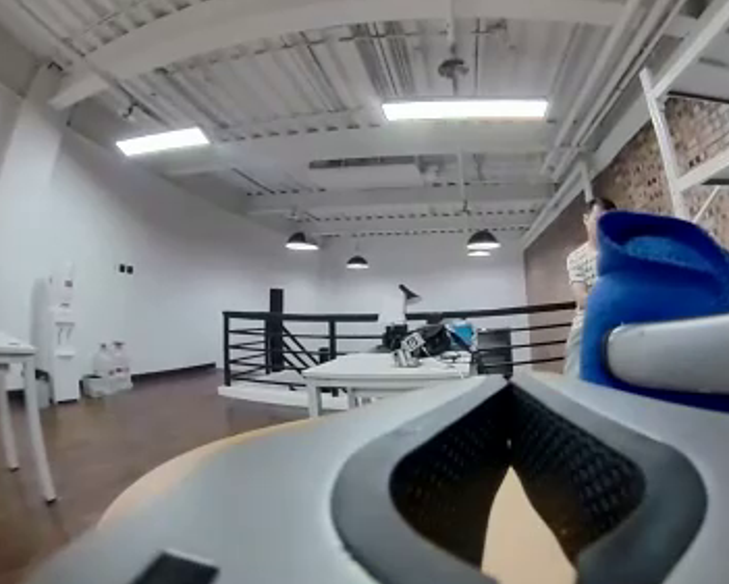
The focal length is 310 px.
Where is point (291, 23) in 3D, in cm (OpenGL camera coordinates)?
(-54.7, 144.6, -148.2)

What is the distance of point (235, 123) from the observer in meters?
3.13

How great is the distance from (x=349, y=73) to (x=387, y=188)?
2081mm

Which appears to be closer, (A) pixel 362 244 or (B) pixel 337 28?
(B) pixel 337 28

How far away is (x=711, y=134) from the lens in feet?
2.69

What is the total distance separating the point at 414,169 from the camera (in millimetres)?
3296

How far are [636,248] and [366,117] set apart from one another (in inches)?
125.77

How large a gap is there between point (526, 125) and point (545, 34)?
3.653ft

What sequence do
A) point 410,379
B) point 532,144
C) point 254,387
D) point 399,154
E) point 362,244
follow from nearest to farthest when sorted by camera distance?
point 410,379, point 532,144, point 399,154, point 254,387, point 362,244

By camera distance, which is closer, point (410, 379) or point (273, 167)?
point (410, 379)

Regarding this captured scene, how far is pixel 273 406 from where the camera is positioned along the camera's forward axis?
3423 mm

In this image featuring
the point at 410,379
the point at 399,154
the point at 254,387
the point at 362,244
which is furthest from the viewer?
the point at 362,244

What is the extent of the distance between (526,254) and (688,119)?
11.751ft

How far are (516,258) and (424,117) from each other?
3.12m

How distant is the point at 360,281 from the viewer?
4.98m

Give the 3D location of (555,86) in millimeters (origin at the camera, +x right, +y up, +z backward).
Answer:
(1460, 1695, -1869)

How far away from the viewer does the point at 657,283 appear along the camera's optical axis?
90 millimetres

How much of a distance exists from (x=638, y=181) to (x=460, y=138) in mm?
1713

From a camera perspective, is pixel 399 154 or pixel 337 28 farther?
pixel 399 154

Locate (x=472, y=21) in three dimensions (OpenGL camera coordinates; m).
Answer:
(0.550, 1.730, -1.478)

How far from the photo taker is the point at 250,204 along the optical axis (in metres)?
4.95

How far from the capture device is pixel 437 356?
1690 mm

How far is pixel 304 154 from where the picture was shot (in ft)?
10.72
